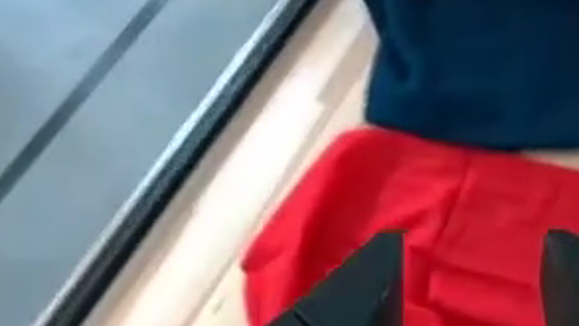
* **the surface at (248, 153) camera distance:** 624 millimeters
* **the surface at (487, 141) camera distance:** 514 millimeters
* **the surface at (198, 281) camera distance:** 578 millimeters
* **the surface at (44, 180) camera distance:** 2025 millimeters
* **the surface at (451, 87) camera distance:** 535 millimeters
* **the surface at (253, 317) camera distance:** 529 millimeters
